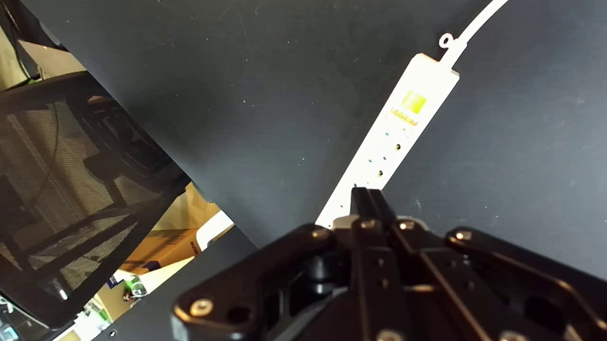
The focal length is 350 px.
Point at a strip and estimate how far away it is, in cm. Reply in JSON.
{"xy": [367, 158], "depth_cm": 43.4}
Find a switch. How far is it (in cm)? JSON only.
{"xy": [415, 102], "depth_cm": 37.3}
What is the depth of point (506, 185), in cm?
39.7
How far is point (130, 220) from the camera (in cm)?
80.8
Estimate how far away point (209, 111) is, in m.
0.557
